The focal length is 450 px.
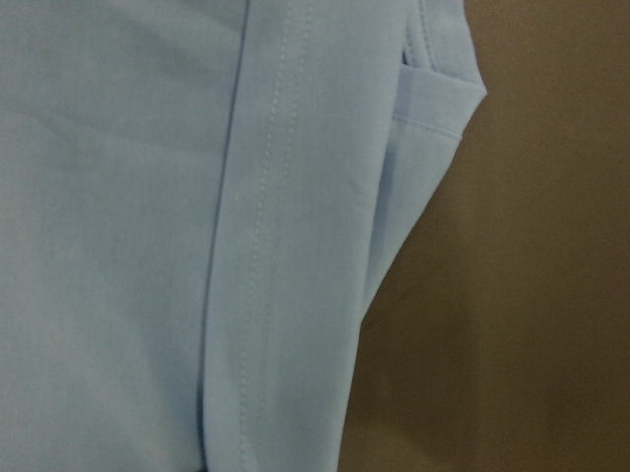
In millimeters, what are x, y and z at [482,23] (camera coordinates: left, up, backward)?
(-58, 74, -159)

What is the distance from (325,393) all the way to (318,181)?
0.070m

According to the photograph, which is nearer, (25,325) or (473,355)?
(25,325)

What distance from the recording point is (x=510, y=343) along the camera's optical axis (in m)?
0.164

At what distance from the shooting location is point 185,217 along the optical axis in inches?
5.63

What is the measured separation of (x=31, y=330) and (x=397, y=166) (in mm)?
124

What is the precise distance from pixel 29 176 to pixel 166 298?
0.055 metres

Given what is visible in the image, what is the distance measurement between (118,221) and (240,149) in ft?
0.143

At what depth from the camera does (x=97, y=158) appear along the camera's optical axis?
138 millimetres

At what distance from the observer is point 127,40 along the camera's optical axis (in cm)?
13.9

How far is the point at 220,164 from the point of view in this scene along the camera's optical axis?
144 millimetres

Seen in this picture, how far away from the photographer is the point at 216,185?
144mm

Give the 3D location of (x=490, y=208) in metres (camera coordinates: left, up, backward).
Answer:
(-0.062, 0.009, -0.161)

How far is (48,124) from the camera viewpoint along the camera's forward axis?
0.447 ft

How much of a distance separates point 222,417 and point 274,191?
0.074 meters

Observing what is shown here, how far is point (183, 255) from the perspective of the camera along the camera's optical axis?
0.144m

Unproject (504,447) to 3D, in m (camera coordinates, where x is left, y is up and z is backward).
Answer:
(-0.068, -0.077, -0.164)

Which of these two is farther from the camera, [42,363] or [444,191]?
[444,191]

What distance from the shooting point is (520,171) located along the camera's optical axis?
16.2cm

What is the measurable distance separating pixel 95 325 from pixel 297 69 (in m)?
0.102

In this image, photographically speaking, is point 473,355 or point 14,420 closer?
point 14,420
